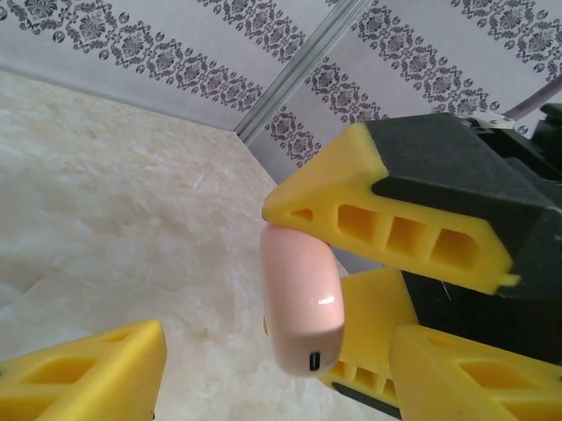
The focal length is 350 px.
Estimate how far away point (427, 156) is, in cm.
8.3
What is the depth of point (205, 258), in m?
0.38
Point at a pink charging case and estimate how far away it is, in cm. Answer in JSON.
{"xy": [303, 298], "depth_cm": 8.9}
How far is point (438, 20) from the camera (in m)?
0.61
